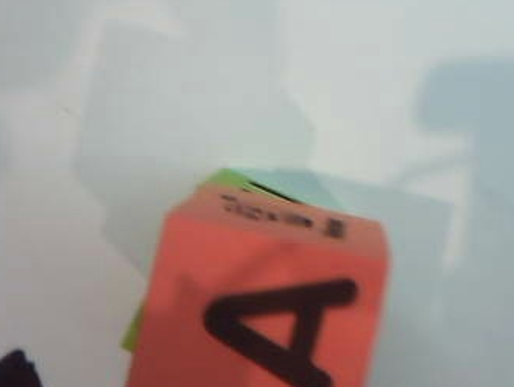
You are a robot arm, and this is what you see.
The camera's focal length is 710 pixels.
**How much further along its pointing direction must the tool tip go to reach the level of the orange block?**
41 mm.

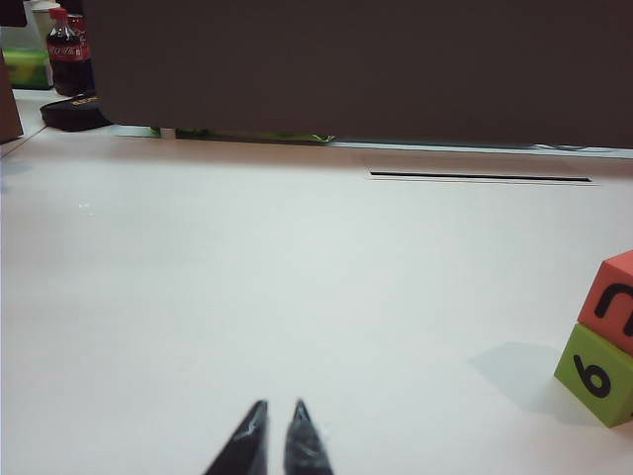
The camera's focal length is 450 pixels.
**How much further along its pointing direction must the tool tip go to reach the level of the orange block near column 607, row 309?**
175 mm.

